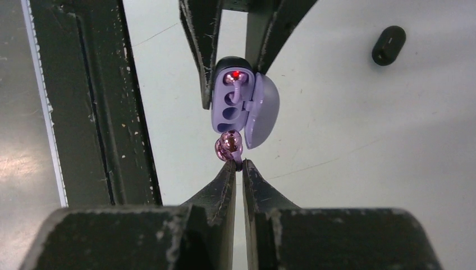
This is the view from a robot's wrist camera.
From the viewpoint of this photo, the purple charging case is 17.5 cm away.
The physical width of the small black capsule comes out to 3.8 cm.
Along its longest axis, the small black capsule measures 6.5 cm.
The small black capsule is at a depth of 37.5 cm.
